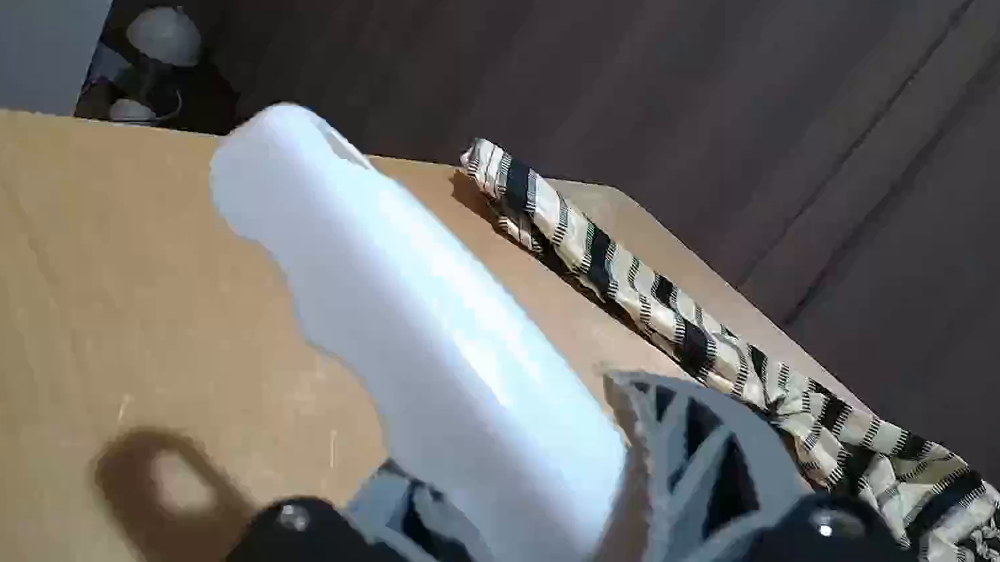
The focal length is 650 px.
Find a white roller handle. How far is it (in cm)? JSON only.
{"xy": [488, 416], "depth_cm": 8.7}
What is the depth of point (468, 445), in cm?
8.8
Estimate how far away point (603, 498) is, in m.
0.087
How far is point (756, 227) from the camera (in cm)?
107.3
